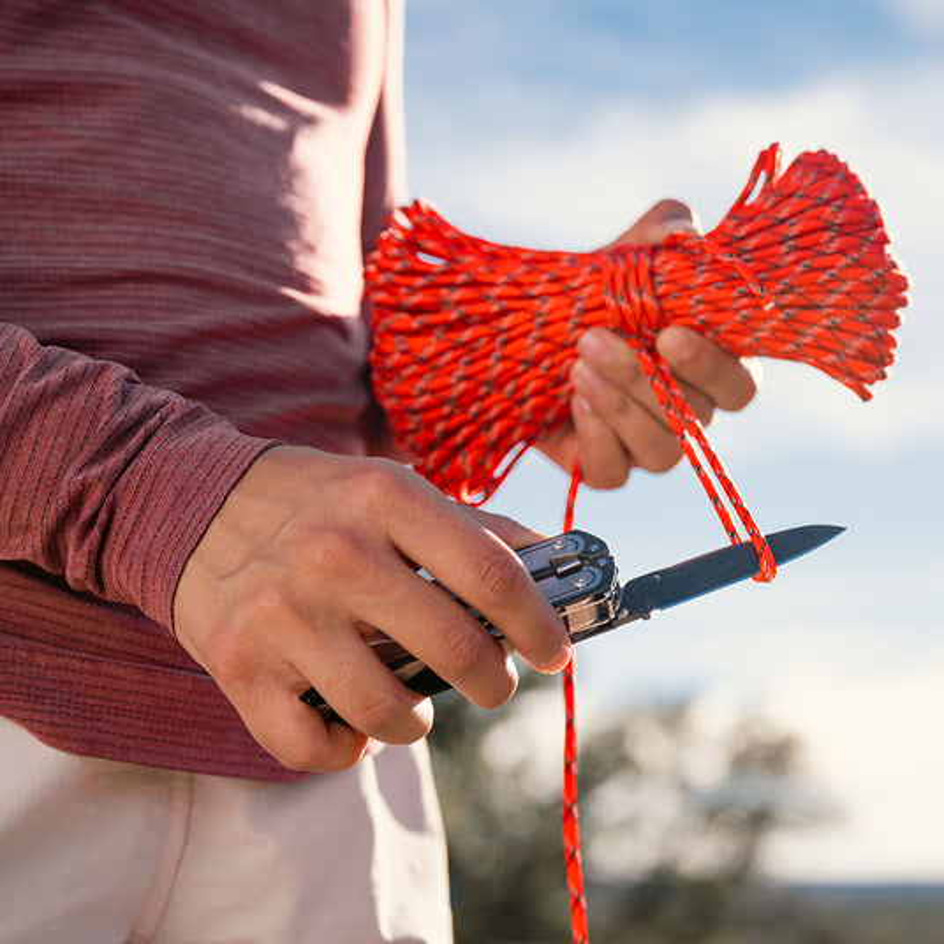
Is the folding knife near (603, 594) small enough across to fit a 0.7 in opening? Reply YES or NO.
NO
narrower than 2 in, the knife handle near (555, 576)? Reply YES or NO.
YES
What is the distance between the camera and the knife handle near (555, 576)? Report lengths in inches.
22.3 in
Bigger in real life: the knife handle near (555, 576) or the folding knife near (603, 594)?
The folding knife
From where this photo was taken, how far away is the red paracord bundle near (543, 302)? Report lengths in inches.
28.6 in
